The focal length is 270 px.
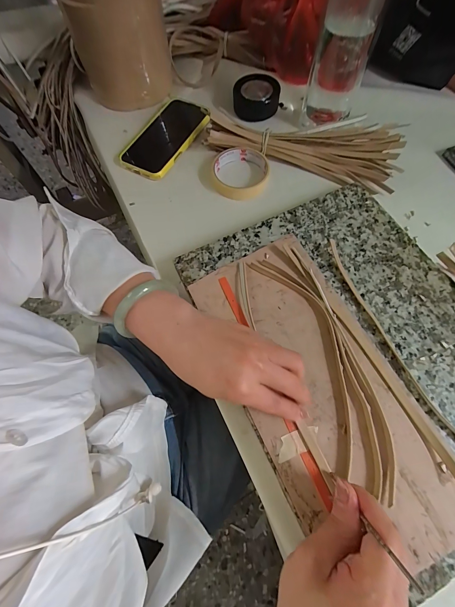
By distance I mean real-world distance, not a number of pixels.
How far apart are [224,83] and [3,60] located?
18.02 inches

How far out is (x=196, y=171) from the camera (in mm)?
424

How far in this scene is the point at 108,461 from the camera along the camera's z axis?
0.24 metres

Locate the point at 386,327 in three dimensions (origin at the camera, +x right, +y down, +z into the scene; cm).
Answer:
(17.2, 2.7, 29.8)

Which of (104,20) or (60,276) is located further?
(104,20)

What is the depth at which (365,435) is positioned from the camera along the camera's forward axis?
0.841ft

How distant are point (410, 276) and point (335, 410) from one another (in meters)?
0.18

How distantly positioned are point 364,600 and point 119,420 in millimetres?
215

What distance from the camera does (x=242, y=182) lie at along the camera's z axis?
43.4 centimetres

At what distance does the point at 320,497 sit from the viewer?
23.9cm

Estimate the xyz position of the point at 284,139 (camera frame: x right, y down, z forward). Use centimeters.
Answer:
(8.4, -24.3, 40.8)

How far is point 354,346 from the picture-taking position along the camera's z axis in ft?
0.94

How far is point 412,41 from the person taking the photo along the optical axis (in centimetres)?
44.2

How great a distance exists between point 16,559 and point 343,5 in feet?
1.84

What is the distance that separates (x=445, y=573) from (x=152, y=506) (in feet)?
0.84

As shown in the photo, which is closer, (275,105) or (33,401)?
(33,401)

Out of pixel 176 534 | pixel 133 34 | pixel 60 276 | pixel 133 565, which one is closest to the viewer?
pixel 133 565

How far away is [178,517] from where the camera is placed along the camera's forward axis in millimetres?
307

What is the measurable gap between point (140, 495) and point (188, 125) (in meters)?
0.59

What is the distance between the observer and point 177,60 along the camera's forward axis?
535mm

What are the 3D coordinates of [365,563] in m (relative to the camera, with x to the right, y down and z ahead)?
(0.085, 0.161, 0.169)

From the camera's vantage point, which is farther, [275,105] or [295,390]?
[275,105]

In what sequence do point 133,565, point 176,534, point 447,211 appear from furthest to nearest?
point 447,211 > point 176,534 > point 133,565
